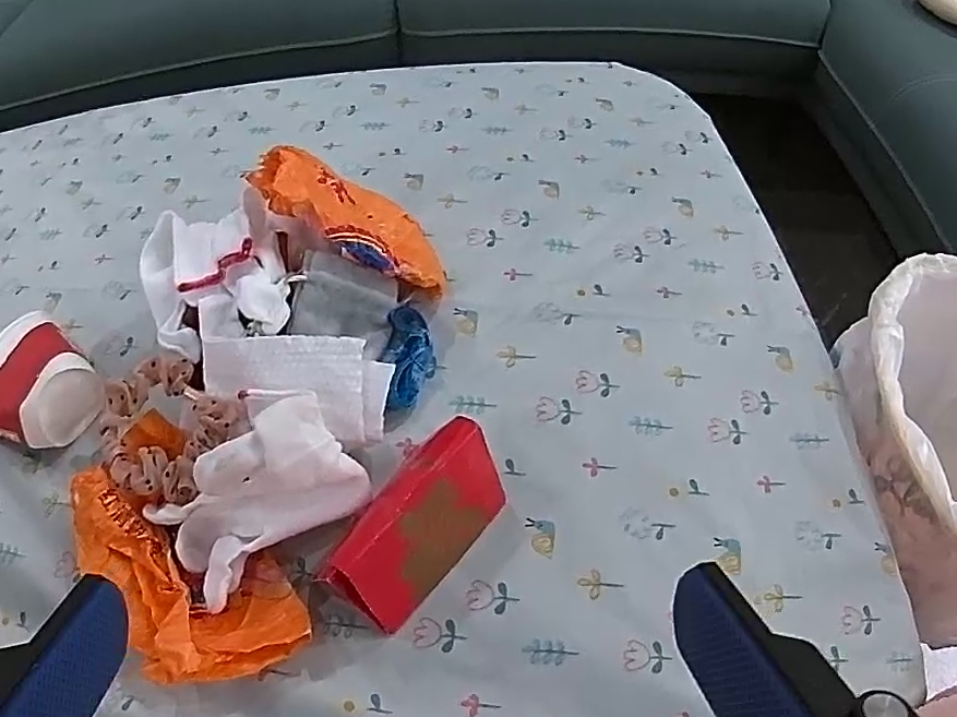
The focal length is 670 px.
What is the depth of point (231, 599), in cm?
30.4
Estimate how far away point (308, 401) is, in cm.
30.1
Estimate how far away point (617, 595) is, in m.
0.297
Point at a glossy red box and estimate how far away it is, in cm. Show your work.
Location: (418, 525)
Edge pixels: (351, 604), (487, 446)
Apparent size = sqrt((487 - 351)^2 + (604 - 446)^2) = 208 px
True size: about 9.5 cm
Depth = focal length * true size / apparent size = 670 * 9.5 / 208 = 30.6 cm
